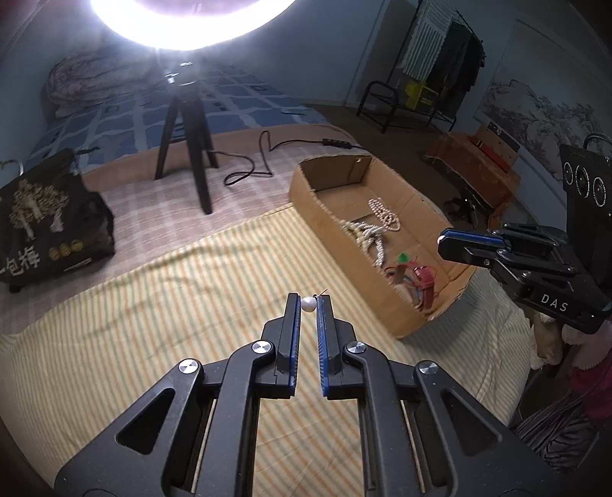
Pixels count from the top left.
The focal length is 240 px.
Q1. From the camera, how far is the spot at (187, 257) in cm? Leave out the unit.
A1. 24.5

Q2. At which pixel can you see a clothes rack, and how far away, in cm? If something is missing from the image, reply 'not visible'.
A2. (432, 88), 172.2 cm

Q3. Locate a striped cloth with one point. If something is missing from the image, reply 'not visible'.
A3. (153, 325)

Q4. Measure the straight-line distance from the spot at (399, 143) to the white pearl earring at (308, 303). [cm] Leave out the unit. If something is missing from the image, reply 'not visible'.
A4. 189.6

Q5. I'd like the distance from the camera to the spot at (334, 169). [cm] Leave out the unit.
A5. 36.5

Q6. Where in the image do you see a cardboard box, and how far from the camera (in cm)? If something is missing from the image, reply 'not visible'.
A6. (325, 214), 26.5 cm

